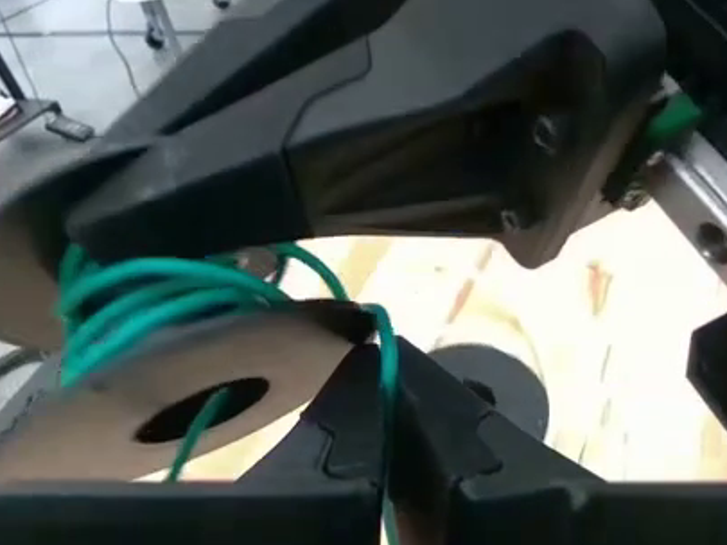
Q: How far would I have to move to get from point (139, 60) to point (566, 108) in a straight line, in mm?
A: 3231 millimeters.
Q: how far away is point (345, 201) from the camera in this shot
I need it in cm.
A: 9.6 centimeters.
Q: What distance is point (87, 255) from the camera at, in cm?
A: 9.3 centimeters.
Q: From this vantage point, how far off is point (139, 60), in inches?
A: 113.8 inches.
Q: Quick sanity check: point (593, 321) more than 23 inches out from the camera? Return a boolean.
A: False
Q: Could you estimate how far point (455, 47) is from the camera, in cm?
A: 7.8 centimeters.
